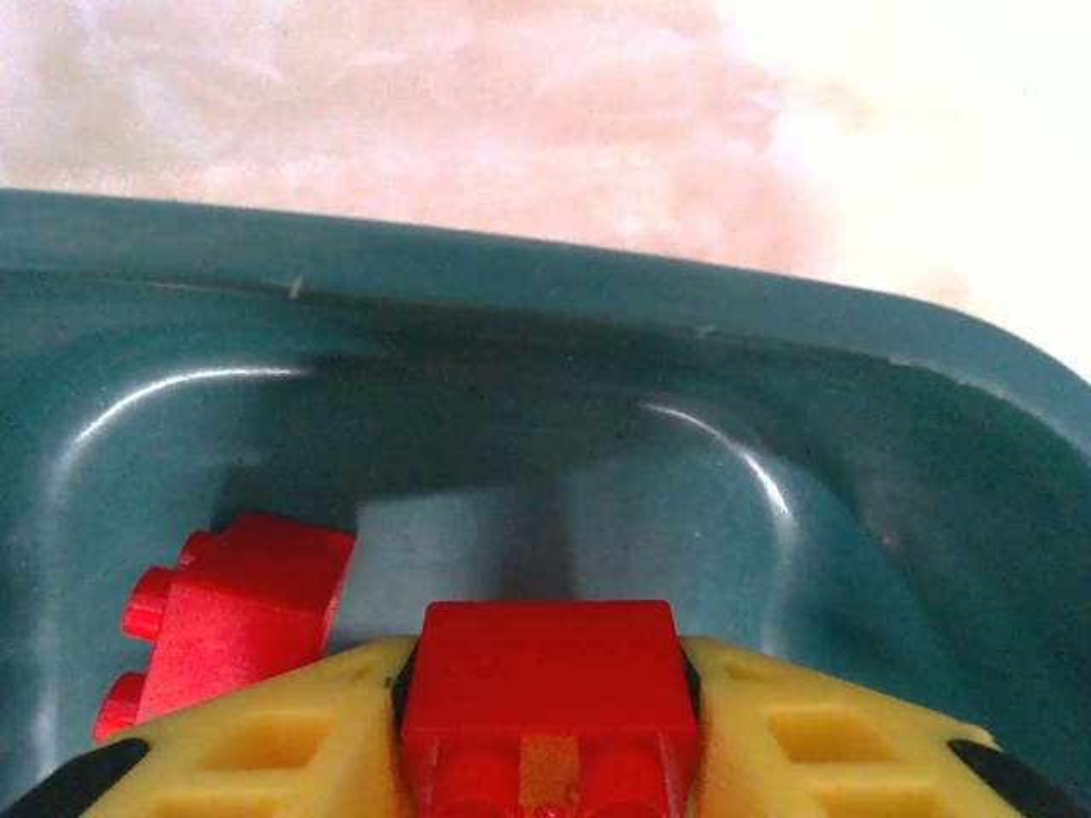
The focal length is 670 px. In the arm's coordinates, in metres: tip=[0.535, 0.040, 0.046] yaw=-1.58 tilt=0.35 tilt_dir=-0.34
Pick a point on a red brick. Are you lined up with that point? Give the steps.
Red brick: pixel (542, 673)
Going straight down, the gripper lands at: (550, 669)
Error right in the image: about -0.003 m
Error up in the image: about 0.007 m
Image right, in the arm's axes = (cos(yaw), sin(yaw)) = (cos(-1.58), sin(-1.58)) = (-0.009, -1.000)
Image up, in the arm's axes = (-sin(yaw), cos(yaw)) = (1.000, -0.009)
Move = error right * image right + error up * image up = -0.003 * (-0.009, -1.000) + 0.007 * (1.000, -0.009) = (0.007, 0.003) m
New position = tip + move = (0.535, 0.040) + (0.007, 0.003) = (0.542, 0.043) m
Distance to move = sqrt(0.007^2 + 0.003^2) = 0.008 m
Lined up (within 0.02 m)? 0.008 < 0.02, so yes
